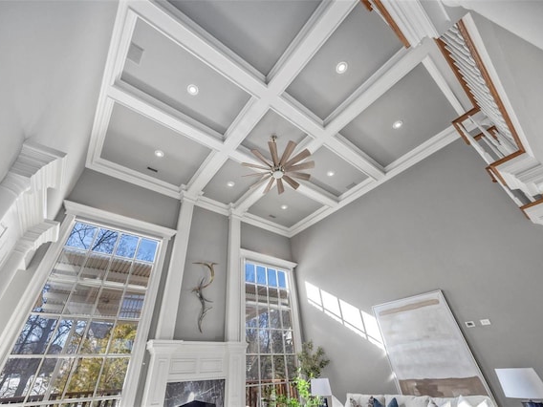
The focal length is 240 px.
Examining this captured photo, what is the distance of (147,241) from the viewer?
4.65 meters

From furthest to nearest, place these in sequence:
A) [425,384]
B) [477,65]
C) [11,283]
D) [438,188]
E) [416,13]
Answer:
[438,188] > [425,384] > [11,283] > [477,65] > [416,13]

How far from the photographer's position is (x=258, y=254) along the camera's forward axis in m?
5.99

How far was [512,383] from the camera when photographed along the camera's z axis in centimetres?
275

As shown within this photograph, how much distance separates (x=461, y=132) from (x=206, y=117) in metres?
3.60

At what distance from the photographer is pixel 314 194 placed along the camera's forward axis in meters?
5.66

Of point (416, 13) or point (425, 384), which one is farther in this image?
point (425, 384)

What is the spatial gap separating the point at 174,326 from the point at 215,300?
37.8 inches

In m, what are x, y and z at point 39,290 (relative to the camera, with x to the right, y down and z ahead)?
(-3.31, 1.25, 3.26)

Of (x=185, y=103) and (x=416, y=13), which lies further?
(x=185, y=103)

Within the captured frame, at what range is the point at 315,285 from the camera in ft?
19.6

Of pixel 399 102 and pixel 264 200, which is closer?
pixel 399 102

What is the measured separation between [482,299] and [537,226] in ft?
4.05

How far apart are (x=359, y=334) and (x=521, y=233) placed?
303 cm

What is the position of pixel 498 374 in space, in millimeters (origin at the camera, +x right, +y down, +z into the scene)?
(2583, 1962, 2859)

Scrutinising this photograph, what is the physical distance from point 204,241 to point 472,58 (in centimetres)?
496

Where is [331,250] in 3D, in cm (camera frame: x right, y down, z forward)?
(144, 116, 592)

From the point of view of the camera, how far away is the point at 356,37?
10.4ft

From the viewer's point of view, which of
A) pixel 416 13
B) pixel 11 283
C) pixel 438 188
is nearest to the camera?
pixel 416 13

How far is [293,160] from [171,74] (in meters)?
2.20

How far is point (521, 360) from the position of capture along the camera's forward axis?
3.19m

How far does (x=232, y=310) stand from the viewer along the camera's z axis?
4.85 metres

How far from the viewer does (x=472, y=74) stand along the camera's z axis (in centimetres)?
217
